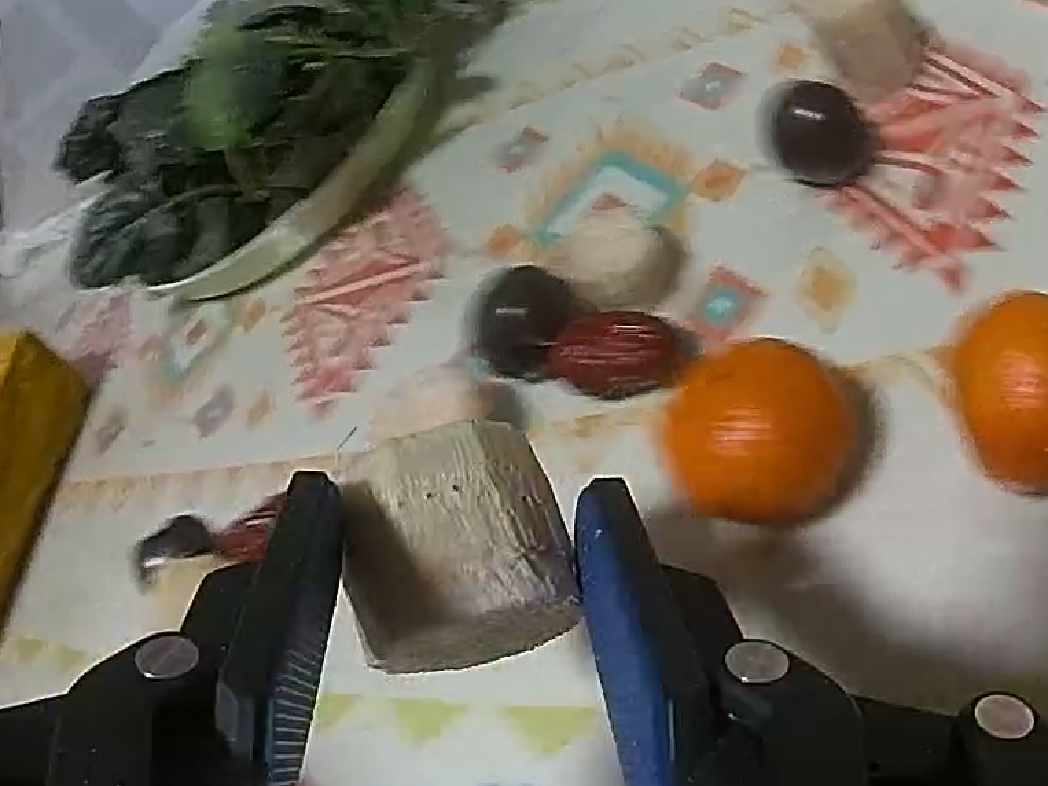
**With image x growing to the right, if the target is the orange at 756,425 and the gripper is at the dark round fruit at 519,313, is the error (target x minus gripper x) negative or positive?**
positive

**If the camera were level and pointing due south, would the orange at 756,425 be toward the west or east?**
west

**Moving straight from the camera at a steady speed, which of the orange at 756,425 or the dark round fruit at 519,313 would be reached sooner?**
the orange

